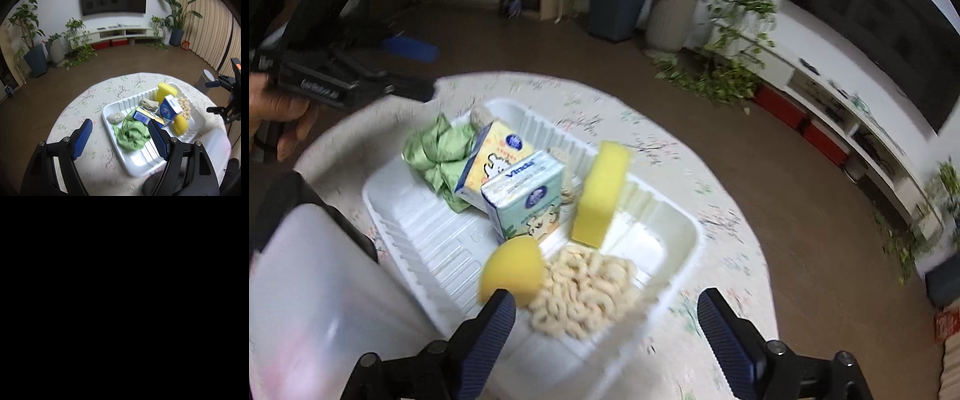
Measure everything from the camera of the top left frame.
need distance the green cloth located at [132, 137] to the floral tablecloth located at [84, 108]
Answer in a sentence. -> The distance separating the green cloth located at [132, 137] and the floral tablecloth located at [84, 108] is roughly 17.7 centimetres.
Between the spot at pixel [61, 126] and the yellow sponge block located at [164, 92], what's the distance? Answer in a sentence. -> The distance of the spot at pixel [61, 126] from the yellow sponge block located at [164, 92] is about 31.9 centimetres.
Compute the depth of the yellow egg-shaped sponge located at [180, 124] in camera coordinates. Answer in a sentence. -> The yellow egg-shaped sponge located at [180, 124] has a depth from the camera of 19.5 centimetres.
